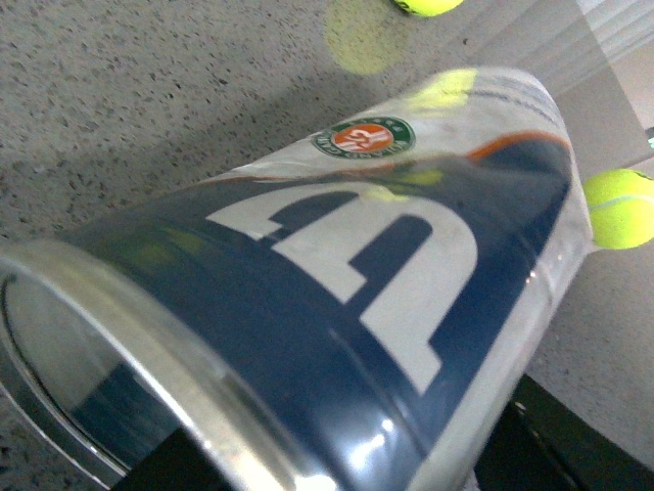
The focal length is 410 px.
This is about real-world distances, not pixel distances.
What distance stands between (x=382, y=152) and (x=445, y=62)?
0.740 feet

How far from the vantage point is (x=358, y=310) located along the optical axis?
64 mm

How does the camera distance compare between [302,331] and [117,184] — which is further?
[117,184]

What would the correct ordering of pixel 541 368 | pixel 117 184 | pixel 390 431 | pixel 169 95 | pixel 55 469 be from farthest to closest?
pixel 541 368, pixel 169 95, pixel 117 184, pixel 55 469, pixel 390 431

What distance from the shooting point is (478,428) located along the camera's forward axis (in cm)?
6.7

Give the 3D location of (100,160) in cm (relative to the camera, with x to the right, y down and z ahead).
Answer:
(-6.7, -2.7, 12.1)

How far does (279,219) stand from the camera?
77mm

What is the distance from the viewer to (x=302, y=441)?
5.1 centimetres

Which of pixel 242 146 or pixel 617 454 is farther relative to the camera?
pixel 242 146

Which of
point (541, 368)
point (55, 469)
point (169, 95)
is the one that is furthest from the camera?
point (541, 368)

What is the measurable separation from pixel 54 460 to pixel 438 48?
0.33 meters

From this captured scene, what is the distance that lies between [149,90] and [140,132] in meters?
0.02

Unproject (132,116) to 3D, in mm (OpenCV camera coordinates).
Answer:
(-63, -44, 132)

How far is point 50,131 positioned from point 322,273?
0.323ft

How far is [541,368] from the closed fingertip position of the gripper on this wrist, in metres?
0.19

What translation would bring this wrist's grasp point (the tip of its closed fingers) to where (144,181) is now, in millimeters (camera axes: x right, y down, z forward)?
(-66, -43, 25)

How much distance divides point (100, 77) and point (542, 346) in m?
0.27

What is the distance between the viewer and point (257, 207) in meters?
0.08

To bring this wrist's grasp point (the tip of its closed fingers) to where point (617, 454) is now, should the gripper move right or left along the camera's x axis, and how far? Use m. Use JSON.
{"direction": "right", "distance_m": 0.035}

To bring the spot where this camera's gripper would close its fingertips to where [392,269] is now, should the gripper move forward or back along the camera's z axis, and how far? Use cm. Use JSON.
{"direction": "back", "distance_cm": 2.9}

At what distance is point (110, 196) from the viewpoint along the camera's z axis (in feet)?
0.39

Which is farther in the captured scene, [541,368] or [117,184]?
[541,368]

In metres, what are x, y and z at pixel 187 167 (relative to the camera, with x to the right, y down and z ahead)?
(-0.047, -0.029, 0.138)

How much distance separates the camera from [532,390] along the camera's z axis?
0.246 ft

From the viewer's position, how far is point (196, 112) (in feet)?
0.49

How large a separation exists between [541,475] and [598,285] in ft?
1.17

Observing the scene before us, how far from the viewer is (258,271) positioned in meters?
0.06
